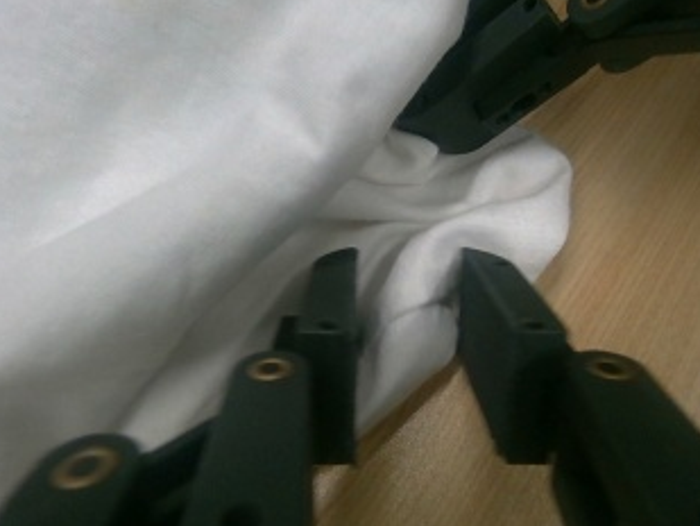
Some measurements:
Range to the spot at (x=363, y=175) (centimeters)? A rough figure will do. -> 10 centimeters.
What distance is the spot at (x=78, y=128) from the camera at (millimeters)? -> 97 millimeters.
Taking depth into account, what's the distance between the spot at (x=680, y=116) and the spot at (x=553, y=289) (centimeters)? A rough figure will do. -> 7 centimeters.
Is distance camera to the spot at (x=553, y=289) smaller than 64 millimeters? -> No.
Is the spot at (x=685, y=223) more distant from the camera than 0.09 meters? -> Yes.
